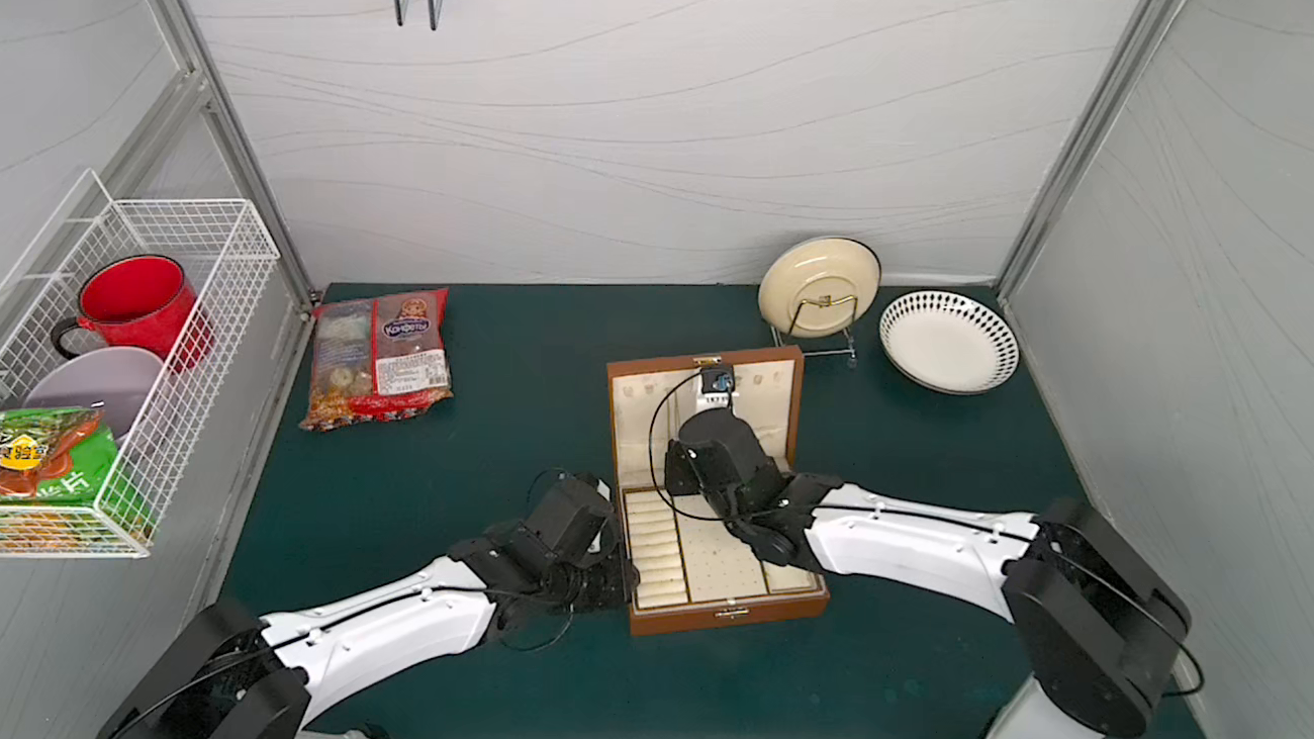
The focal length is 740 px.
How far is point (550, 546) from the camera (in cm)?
66.1
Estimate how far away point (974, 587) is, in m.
0.517
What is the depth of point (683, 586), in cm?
84.9
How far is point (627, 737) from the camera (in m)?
0.805
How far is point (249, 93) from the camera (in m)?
0.985
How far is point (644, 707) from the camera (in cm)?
83.5
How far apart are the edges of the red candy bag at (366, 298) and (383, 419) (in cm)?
20.3
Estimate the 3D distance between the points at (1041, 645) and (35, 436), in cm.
72.5
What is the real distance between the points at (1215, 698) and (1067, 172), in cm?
69.9
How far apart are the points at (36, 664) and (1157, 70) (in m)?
1.405
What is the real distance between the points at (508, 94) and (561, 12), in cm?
13.0
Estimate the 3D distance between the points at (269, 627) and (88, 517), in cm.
19.3
